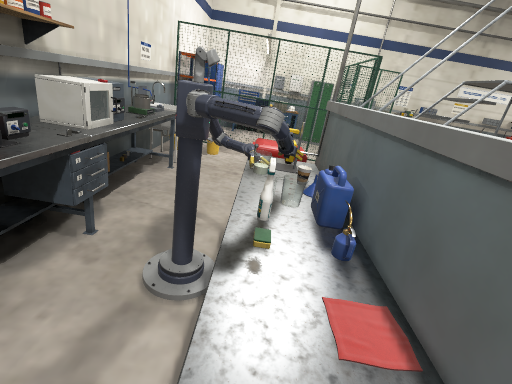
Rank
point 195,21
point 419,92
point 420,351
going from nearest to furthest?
point 420,351
point 195,21
point 419,92

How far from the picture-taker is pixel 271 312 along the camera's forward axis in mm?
730

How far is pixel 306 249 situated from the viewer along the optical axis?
1.054m

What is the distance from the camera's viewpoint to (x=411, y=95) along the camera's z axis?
8323mm

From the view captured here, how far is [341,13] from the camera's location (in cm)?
765.3

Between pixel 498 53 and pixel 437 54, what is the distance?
1.697 metres

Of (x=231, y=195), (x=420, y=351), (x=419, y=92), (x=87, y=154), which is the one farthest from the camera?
(x=419, y=92)

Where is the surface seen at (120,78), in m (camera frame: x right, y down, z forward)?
(-1.807, -1.514, 3.642)

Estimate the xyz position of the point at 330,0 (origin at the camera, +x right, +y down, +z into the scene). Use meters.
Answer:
(2.061, -5.298, 7.557)

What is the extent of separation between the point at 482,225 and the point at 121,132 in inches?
107.29

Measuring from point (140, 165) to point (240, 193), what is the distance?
3216 mm

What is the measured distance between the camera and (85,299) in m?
1.721

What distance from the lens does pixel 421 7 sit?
295.89 inches

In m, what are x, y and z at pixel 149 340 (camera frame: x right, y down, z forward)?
(-0.598, 0.833, 1.533)

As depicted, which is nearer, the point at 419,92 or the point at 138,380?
the point at 138,380

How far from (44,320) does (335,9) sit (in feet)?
29.370

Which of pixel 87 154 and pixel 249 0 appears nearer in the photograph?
pixel 87 154

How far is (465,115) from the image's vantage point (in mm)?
8454

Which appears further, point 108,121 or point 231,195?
point 231,195

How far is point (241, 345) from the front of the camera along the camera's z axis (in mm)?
624

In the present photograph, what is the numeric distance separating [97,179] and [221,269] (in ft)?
6.219

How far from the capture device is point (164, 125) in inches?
171.49

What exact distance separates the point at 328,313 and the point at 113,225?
7.725ft
